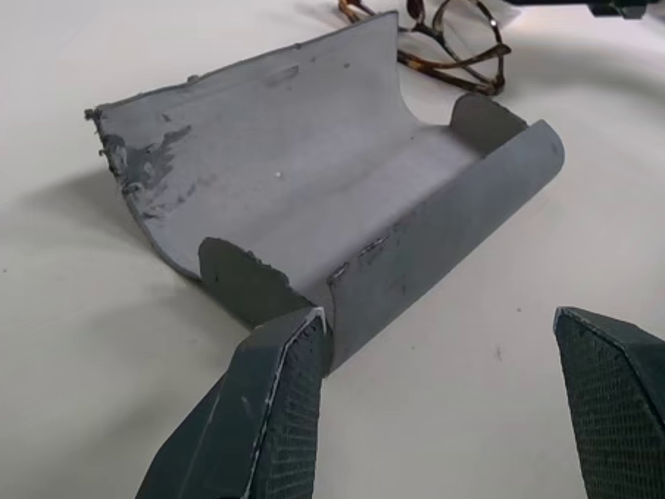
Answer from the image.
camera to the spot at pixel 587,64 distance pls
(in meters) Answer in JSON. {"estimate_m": 0.365}
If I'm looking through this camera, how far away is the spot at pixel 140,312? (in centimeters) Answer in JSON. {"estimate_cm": 18.9}
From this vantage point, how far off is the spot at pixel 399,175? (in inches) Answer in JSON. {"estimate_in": 10.0}
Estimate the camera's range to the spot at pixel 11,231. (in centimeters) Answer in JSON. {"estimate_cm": 20.9}
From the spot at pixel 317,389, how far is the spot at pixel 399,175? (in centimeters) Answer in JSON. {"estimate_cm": 16.8}
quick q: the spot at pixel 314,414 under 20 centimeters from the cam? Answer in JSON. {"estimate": true}
